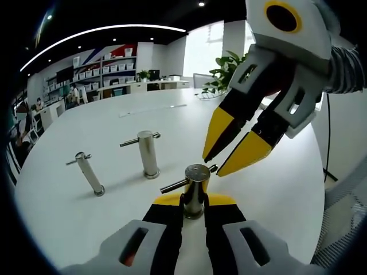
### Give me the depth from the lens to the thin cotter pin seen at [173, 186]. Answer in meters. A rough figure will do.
0.09 meters

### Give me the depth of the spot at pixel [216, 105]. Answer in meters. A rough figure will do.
0.58 meters

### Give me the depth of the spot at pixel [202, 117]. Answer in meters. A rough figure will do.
0.40 meters

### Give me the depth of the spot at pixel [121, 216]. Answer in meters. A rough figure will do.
0.10 meters

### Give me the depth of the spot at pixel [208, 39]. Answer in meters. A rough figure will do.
2.76 meters

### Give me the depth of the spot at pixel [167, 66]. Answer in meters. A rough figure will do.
4.78 meters

